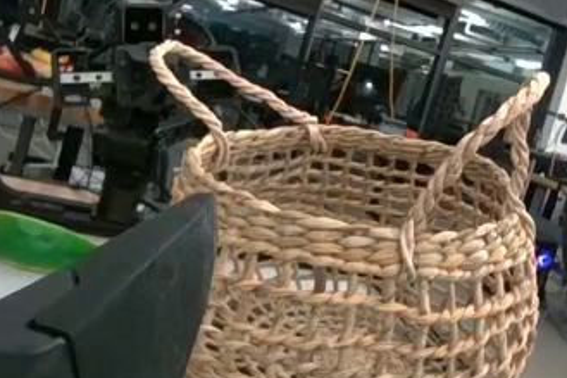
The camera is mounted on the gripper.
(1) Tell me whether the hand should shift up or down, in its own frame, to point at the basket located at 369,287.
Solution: Down.
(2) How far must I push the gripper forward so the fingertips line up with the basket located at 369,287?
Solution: Roughly 16.1 cm.
